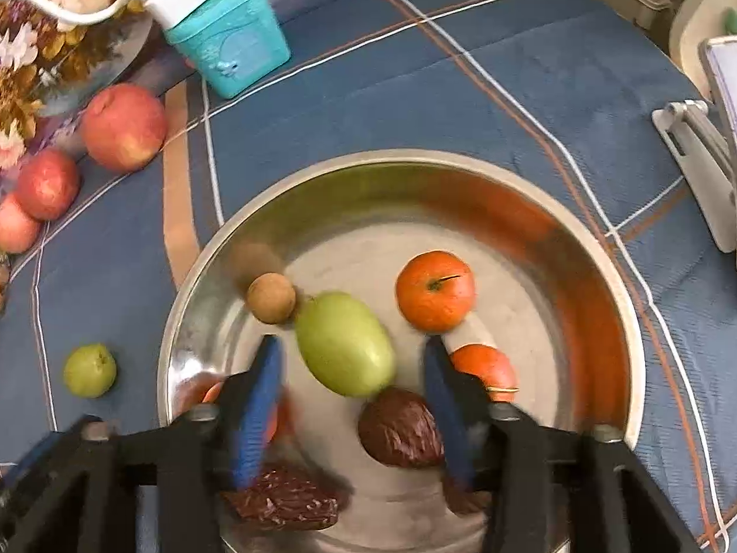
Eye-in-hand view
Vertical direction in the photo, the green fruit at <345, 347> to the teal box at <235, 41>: up.
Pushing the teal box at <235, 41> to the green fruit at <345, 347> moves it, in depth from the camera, closer
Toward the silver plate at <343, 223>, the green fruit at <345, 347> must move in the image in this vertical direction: up.
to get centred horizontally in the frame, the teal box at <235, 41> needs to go right.
